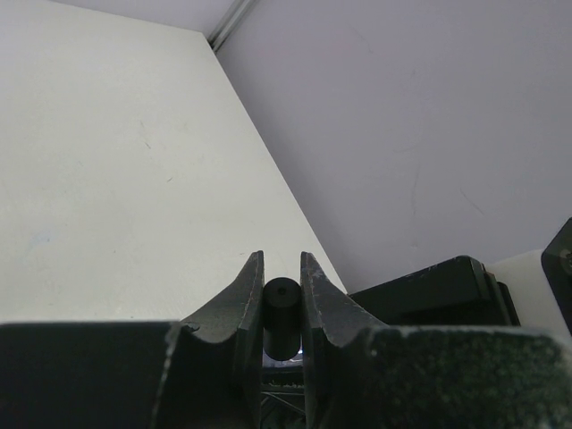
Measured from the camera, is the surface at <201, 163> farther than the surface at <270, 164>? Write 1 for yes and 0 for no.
0
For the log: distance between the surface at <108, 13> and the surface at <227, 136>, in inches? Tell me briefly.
distance from the surface at <108, 13> to the surface at <227, 136> is roughly 12.0 inches
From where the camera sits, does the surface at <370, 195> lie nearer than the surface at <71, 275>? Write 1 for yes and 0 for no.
0
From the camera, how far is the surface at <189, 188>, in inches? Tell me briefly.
The distance from the camera to the surface at <189, 188> is 23.6 inches.
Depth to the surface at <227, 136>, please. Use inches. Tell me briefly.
The distance from the camera to the surface at <227, 136> is 28.4 inches.
